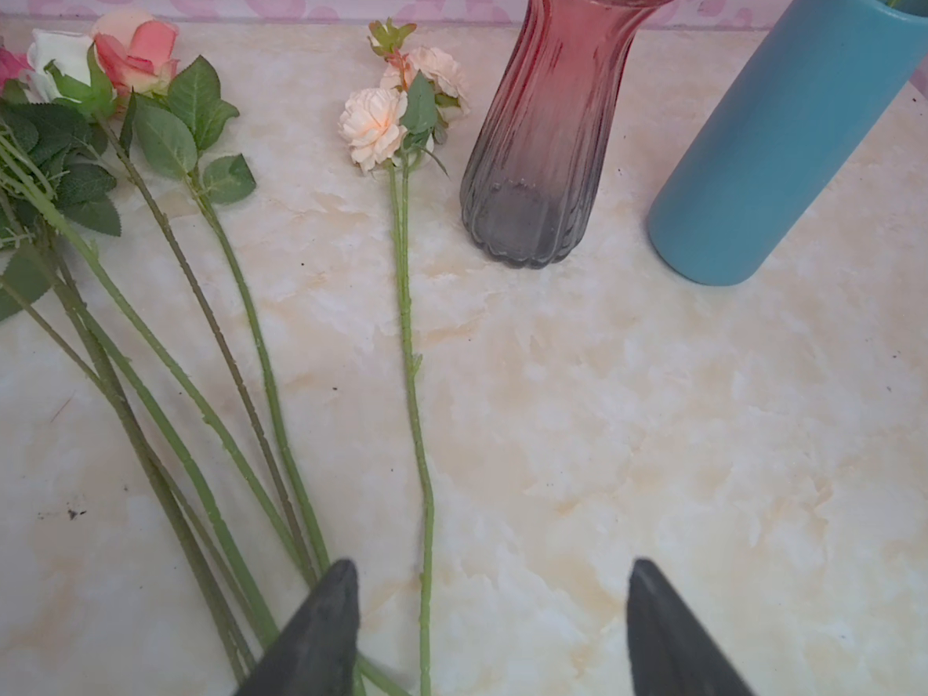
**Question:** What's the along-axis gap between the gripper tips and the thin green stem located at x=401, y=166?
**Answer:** 0.367 m

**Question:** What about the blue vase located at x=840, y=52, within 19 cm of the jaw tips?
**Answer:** No

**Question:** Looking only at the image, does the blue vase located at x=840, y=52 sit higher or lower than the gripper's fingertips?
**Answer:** Higher

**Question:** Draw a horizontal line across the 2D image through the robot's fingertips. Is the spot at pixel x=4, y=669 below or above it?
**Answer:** Below

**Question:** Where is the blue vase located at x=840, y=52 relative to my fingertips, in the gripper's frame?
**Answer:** Right by 0.193 m, then up by 0.068 m, then forward by 0.242 m

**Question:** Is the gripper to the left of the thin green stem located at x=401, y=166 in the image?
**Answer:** No

